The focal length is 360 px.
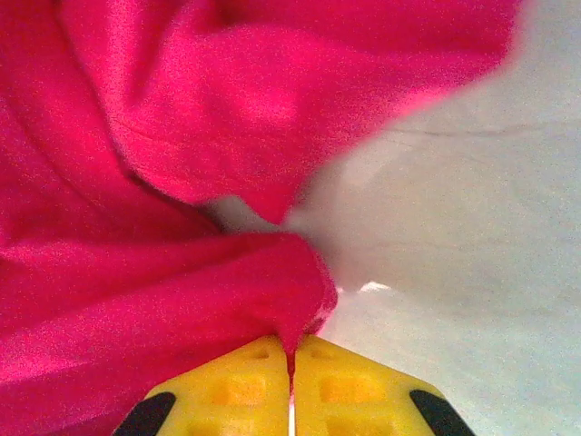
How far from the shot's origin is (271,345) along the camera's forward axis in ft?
0.27

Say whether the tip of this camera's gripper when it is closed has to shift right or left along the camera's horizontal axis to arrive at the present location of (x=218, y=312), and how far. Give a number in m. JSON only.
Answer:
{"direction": "left", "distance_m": 0.021}

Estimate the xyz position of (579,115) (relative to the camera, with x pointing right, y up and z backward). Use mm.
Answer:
(53, 19, -64)

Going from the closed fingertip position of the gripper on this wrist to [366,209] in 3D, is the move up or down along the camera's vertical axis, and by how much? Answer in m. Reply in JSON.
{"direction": "up", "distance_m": 0.038}

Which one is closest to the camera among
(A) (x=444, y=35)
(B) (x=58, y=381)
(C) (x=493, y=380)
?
(A) (x=444, y=35)

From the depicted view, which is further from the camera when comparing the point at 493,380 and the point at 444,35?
the point at 493,380

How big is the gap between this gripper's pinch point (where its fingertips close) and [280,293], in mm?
16

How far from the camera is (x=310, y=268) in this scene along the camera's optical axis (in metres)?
0.10

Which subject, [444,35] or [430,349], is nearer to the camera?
[444,35]

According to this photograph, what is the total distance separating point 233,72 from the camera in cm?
8.3

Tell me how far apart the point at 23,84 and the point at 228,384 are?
12.3 centimetres

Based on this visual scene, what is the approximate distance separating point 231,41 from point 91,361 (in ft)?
0.36

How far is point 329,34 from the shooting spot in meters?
0.08

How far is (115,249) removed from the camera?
0.391 feet

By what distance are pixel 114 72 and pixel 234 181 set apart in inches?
1.67

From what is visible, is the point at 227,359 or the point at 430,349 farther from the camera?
the point at 430,349

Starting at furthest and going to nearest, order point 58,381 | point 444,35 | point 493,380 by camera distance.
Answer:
1. point 58,381
2. point 493,380
3. point 444,35

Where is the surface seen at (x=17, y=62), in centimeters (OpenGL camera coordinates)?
(-9.0, 5.3, -11.9)

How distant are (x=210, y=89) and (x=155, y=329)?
0.07 m

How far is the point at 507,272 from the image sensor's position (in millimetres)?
82

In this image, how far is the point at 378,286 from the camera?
101 mm

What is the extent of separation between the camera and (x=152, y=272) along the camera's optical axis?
0.387 ft

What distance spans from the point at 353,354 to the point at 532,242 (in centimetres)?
4.6

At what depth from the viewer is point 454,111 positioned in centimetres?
7.4

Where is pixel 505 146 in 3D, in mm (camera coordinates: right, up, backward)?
(45, 15, -72)

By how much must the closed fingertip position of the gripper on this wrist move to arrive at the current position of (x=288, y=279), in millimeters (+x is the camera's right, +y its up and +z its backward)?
(-1, 18, -9)
